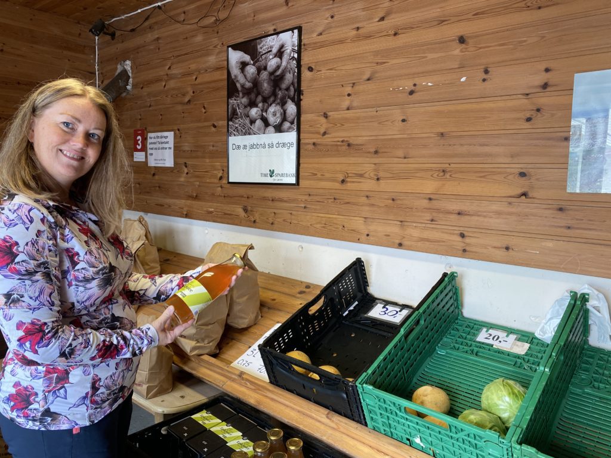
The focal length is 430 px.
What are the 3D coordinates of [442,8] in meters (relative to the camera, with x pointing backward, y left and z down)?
(-1.71, -0.54, -0.87)

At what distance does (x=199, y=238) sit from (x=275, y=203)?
755 mm

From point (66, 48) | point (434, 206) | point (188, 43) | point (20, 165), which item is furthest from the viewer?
point (66, 48)

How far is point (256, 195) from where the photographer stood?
8.17ft

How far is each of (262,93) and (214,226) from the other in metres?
0.90

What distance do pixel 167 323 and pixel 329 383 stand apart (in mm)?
498

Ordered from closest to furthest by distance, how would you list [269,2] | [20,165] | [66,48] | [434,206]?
[20,165], [434,206], [269,2], [66,48]

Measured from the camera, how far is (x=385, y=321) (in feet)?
5.93

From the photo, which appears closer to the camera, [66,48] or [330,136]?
[330,136]

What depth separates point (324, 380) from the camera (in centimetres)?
128

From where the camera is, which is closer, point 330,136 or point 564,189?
point 564,189

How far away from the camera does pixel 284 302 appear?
82.5 inches

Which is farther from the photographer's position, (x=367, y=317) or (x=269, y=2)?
(x=269, y=2)

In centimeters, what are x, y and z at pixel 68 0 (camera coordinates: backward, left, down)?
(-305, 168, -162)

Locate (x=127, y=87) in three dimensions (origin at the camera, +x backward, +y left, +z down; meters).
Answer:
(-3.32, 1.37, -1.09)

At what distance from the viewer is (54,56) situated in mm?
3387

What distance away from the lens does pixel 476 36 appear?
1.63 meters

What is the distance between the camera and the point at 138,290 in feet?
4.58

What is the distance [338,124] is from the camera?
2064 mm

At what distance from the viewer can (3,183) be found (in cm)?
101

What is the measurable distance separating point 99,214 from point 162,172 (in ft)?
6.45

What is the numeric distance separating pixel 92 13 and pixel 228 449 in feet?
10.9

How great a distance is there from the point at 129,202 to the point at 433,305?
268 cm
